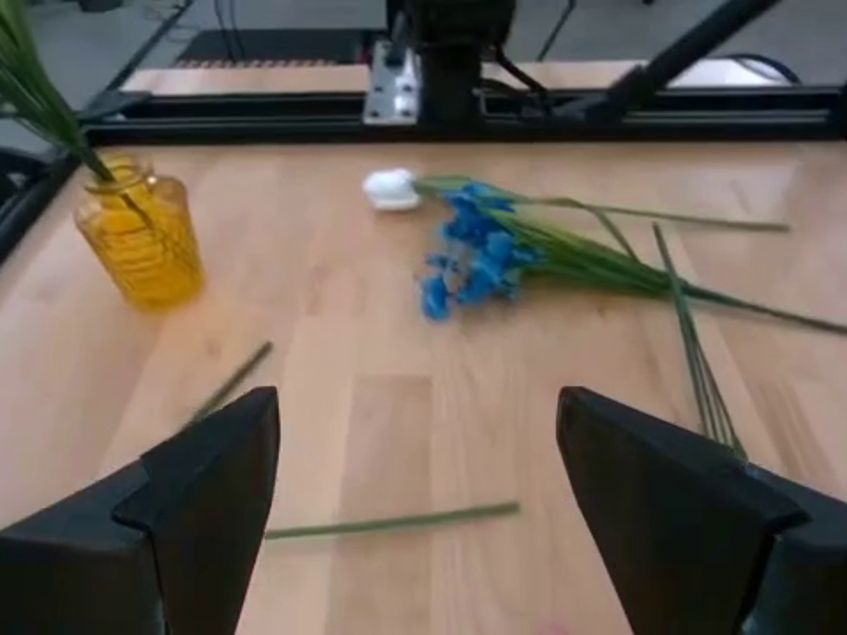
If the fingertips moved straight toward the blue sprig and could travel 6.5 inches, would they fall short of it?
Answer:
yep
Which way must the yellow vase move to reach the blue sprig, left or right?
Answer:
right
